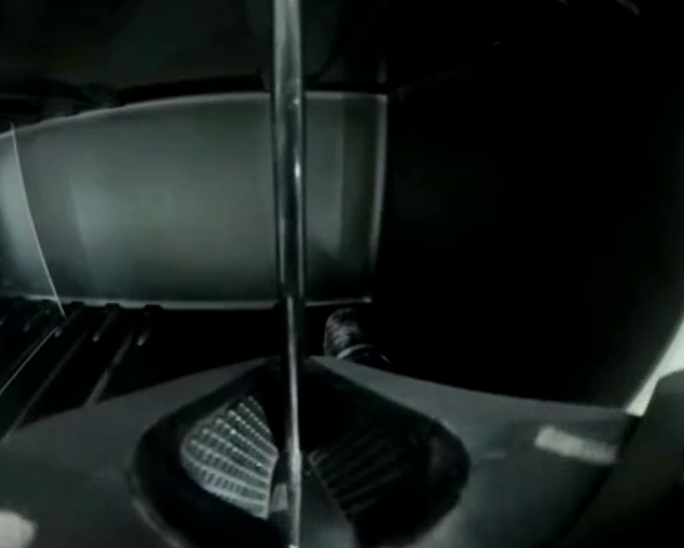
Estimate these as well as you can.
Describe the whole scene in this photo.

The view is very dark and nearly colourless, with a thin shiny upright pole running down the middle. Behind it is a pale grey panel with a softly glowing surface, and the right side is mostly black. At the bottom is a dark, rounded diamond-shaped part with ribbed, grid-like surfaces inside it.

the spot at <176, 202> or the spot at pixel <225, 285> nearer to camera
Answer in a sentence.

Of the spot at <176, 202> and the spot at pixel <225, 285>, the camera is closer to the spot at <176, 202>.

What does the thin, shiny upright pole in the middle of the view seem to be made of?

Metal, by the look of it

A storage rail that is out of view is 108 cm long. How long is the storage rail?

108 cm

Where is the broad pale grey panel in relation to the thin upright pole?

The pale grey panel is behind the pole.

How far back from the lens is the spot at pixel <247, 218> (m)? A rough figure will do. Answer in a sentence.

In camera coordinates, the spot at pixel <247, 218> has a depth of 0.29 m.

Need depth of the spot at pixel <106, 106> from the camera. I need it in m. A rough figure will do. Answer in a sentence.

From the look of it, the spot at pixel <106, 106> is 0.18 m from the camera.

